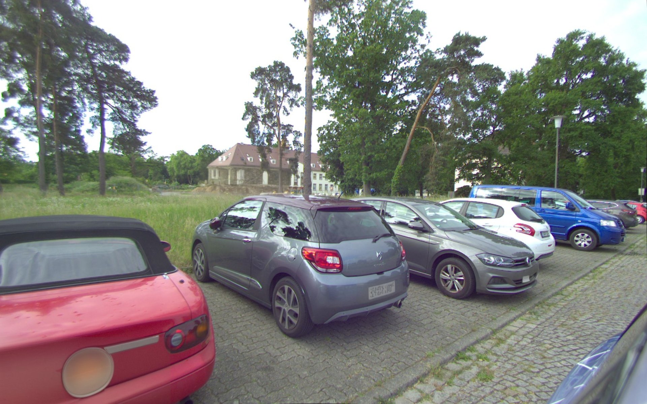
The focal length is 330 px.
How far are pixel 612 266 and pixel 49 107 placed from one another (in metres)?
56.0

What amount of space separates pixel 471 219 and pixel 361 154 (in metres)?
38.8

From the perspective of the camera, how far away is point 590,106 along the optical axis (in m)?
51.7

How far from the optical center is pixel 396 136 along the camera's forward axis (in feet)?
141

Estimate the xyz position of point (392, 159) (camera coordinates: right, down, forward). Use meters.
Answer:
(9.51, -4.85, 43.49)

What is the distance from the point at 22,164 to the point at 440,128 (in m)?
93.2

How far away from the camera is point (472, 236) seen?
521 cm

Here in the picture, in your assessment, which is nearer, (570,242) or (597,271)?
(597,271)

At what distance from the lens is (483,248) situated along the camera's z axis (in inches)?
196

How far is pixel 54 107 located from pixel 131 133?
25.2 feet

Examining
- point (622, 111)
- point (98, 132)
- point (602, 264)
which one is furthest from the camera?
point (622, 111)

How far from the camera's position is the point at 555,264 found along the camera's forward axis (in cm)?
795

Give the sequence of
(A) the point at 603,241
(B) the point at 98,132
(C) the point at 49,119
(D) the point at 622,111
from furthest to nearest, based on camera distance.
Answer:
(D) the point at 622,111
(C) the point at 49,119
(B) the point at 98,132
(A) the point at 603,241

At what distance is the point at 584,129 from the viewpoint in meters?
49.9

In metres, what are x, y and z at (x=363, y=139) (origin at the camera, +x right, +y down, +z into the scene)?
(5.79, -7.47, 44.19)

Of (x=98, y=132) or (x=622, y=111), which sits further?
(x=622, y=111)

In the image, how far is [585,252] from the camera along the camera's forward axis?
32.3ft

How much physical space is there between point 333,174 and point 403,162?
35.2 meters

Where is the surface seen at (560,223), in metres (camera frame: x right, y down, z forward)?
(7.88, 0.78, 10.91)

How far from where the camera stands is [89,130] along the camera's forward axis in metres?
36.3

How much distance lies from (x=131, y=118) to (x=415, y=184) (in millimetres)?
56602

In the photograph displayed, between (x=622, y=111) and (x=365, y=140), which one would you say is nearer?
(x=365, y=140)

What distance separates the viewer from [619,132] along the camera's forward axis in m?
46.6
